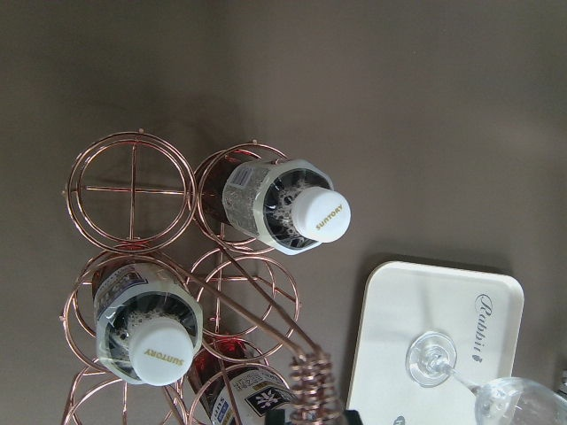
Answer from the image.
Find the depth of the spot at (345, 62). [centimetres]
~45.7 centimetres
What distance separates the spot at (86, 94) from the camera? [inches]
~15.5 inches
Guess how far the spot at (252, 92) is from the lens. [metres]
~0.433 metres
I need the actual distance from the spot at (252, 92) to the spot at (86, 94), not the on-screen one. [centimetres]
~16.1 centimetres
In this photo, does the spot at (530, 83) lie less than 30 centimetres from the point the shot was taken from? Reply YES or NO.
NO
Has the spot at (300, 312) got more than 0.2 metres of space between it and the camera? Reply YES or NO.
YES
